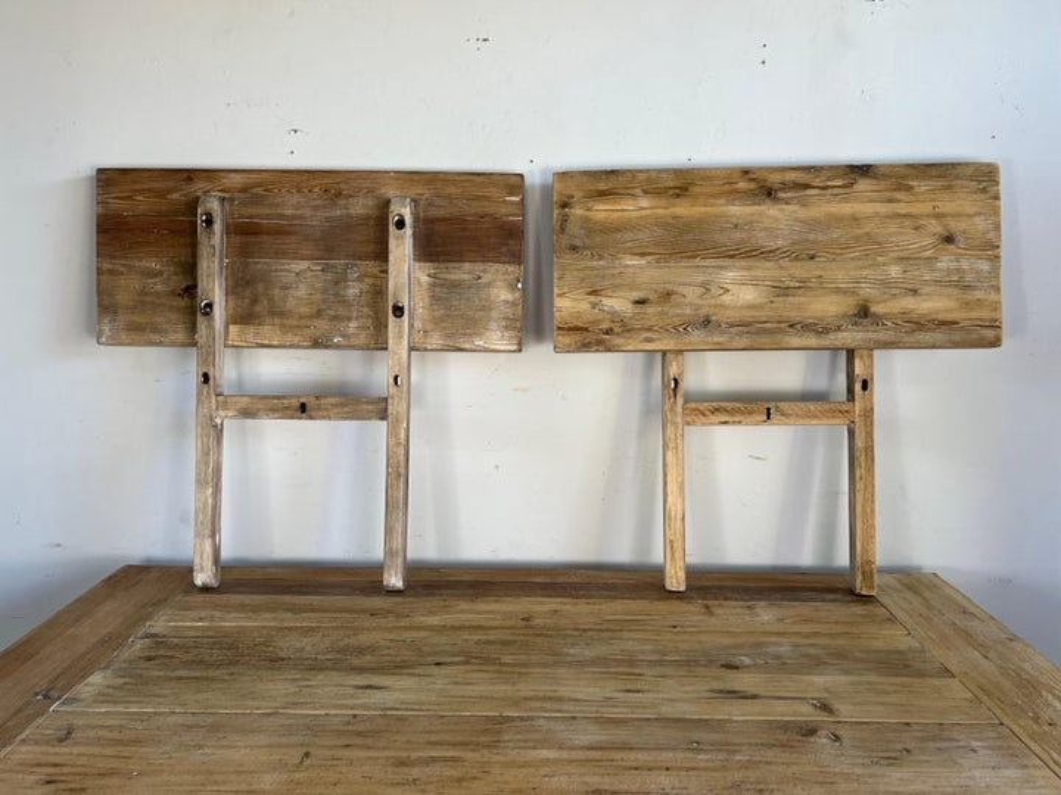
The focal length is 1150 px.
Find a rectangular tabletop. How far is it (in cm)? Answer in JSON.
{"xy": [311, 258], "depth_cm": 232.7}
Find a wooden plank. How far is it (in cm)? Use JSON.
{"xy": [528, 660], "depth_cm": 200.5}
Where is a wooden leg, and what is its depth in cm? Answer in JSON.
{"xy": [398, 395], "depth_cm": 228.4}
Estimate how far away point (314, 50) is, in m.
2.358
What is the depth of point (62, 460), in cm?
244.5
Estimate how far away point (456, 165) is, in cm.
236.8
